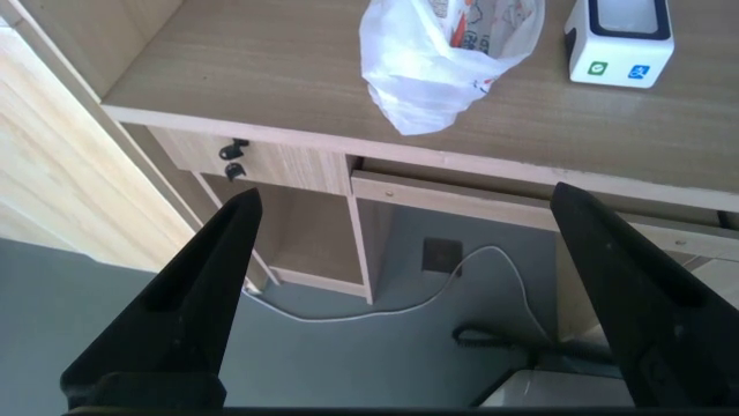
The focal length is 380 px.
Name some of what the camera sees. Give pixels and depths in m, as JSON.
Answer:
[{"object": "scanner", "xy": [619, 42], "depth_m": 0.429}, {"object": "bag", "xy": [445, 69], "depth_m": 0.355}]

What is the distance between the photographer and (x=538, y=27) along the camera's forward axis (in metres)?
0.450

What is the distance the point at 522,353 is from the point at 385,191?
70.5cm

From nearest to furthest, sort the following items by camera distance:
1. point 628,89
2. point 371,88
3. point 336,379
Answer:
point 371,88, point 628,89, point 336,379

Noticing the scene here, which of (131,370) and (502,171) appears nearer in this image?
(131,370)

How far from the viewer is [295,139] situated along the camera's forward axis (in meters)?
0.462

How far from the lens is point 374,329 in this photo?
104.2cm

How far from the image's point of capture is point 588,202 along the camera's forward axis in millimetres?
109

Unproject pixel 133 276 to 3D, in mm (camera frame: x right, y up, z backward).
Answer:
(-752, -195, -1184)

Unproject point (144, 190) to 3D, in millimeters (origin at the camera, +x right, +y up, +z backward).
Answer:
(-391, 44, -647)

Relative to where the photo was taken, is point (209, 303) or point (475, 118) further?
point (475, 118)

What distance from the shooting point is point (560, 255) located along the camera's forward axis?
1.102 metres

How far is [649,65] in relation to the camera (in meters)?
0.440

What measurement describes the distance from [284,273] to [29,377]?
30.34 inches

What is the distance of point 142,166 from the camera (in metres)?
0.598

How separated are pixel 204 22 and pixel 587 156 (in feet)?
1.892

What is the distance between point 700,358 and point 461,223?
114.8cm

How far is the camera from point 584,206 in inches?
4.26
